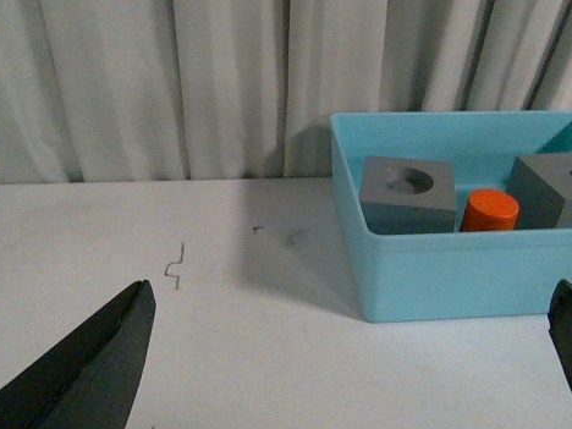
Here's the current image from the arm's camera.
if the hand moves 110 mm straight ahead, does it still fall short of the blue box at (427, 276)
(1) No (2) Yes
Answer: 2
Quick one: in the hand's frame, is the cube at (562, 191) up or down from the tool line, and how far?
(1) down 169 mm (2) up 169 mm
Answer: 1
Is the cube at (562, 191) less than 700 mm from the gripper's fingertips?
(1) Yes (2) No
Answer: 1
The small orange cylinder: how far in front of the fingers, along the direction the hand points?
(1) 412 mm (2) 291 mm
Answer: 2
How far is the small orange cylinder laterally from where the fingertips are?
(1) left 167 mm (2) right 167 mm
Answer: 2
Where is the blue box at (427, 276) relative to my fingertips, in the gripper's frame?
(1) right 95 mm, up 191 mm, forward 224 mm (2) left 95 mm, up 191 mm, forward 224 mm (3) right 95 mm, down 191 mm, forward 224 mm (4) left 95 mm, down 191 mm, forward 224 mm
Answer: 3
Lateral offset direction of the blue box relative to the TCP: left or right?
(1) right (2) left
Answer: 1
